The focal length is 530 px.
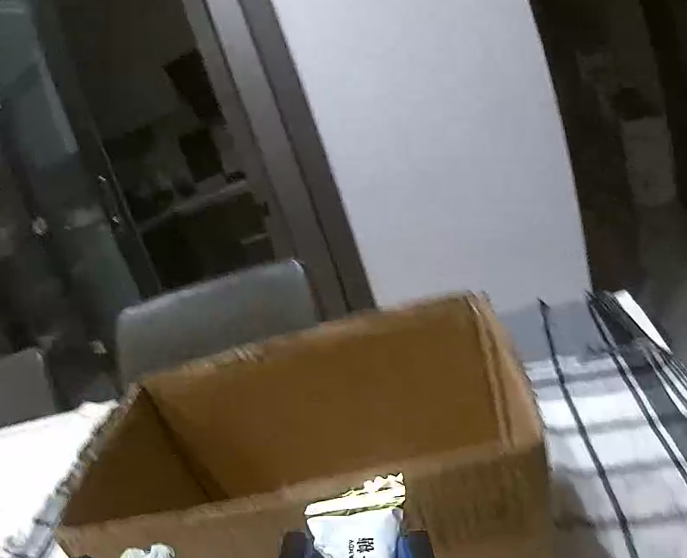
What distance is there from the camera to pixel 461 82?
1221mm

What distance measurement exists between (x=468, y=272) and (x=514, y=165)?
31.4cm

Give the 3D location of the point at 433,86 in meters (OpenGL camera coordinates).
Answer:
(0.213, 0.483, -1.237)

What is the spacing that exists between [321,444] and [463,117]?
1.088 m

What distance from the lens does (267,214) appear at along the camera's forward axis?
1.697 m

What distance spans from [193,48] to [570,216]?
290.7cm

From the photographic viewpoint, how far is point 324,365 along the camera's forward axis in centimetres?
32.6

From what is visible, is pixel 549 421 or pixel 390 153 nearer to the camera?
pixel 549 421

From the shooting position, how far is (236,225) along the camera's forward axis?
3.526m

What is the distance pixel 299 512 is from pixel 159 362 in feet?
2.144

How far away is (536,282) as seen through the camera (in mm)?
1367

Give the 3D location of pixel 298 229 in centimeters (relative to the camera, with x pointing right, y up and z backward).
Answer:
(-13.6, 15.6, -163.1)

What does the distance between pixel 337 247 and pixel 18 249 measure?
1245 millimetres

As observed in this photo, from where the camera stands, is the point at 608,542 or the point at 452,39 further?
the point at 452,39

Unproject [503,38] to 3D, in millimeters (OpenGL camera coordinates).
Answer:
(373, 606, -1162)

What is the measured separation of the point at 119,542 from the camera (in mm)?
200

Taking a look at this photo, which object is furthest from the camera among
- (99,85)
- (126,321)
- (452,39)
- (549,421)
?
(99,85)

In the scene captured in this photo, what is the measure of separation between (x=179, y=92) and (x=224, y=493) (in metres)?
3.651

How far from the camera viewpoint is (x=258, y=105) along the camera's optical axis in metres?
1.477

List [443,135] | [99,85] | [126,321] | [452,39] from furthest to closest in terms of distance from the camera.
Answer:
[99,85] > [443,135] > [452,39] > [126,321]

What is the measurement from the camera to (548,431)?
39.0 cm

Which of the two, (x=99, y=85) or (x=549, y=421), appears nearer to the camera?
(x=549, y=421)

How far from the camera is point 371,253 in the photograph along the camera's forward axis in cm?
142.4
